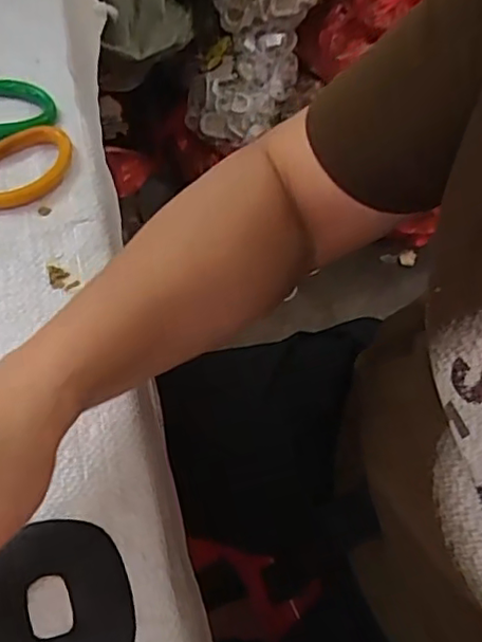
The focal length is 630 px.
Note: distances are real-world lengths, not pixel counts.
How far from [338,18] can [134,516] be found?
3.745 feet

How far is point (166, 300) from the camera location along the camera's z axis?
28.2cm

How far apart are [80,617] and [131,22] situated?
3.675 feet

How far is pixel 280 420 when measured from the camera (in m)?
0.47

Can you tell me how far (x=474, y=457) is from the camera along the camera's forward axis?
28.0cm

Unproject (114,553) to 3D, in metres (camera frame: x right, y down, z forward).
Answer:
(-0.063, 0.116, 0.297)

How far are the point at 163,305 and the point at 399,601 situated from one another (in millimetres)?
231

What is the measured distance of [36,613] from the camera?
10.85 inches

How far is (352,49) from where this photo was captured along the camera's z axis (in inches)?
48.15

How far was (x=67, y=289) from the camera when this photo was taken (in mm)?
372

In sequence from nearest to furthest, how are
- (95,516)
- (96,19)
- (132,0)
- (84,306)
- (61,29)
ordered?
(84,306)
(95,516)
(61,29)
(96,19)
(132,0)

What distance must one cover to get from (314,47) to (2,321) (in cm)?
109.6

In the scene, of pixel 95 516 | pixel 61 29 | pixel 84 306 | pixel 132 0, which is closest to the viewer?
pixel 84 306

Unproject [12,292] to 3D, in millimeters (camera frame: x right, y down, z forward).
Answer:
(-137, -17, 366)

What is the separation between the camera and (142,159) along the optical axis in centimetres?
132.9

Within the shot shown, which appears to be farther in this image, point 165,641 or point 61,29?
point 61,29

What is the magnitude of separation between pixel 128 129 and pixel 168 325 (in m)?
1.12

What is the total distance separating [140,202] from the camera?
1328 mm

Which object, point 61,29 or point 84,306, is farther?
point 61,29

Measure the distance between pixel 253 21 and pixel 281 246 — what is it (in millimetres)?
1000

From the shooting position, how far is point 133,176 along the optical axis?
132.2cm

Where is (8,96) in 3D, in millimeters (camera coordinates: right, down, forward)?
(-161, -152, 437)

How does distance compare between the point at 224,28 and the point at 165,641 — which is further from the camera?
the point at 224,28
